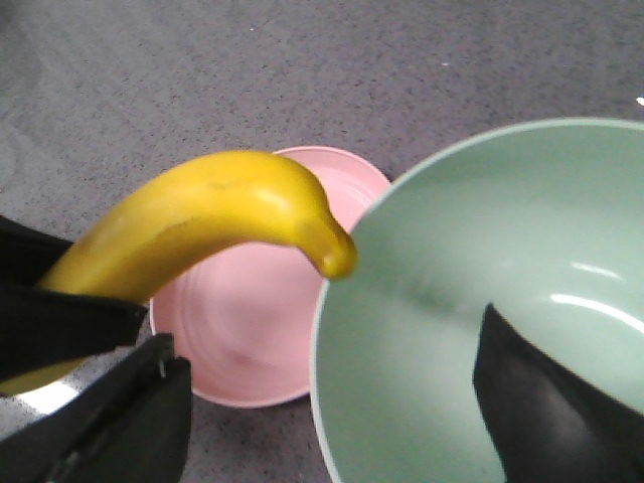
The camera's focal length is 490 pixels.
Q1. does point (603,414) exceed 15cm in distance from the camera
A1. no

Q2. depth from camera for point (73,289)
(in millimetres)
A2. 214mm

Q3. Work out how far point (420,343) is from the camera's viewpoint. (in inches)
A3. 10.8in

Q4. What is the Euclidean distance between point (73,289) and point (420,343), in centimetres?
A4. 17.6cm

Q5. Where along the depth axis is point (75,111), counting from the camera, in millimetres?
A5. 641mm

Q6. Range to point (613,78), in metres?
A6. 0.356m

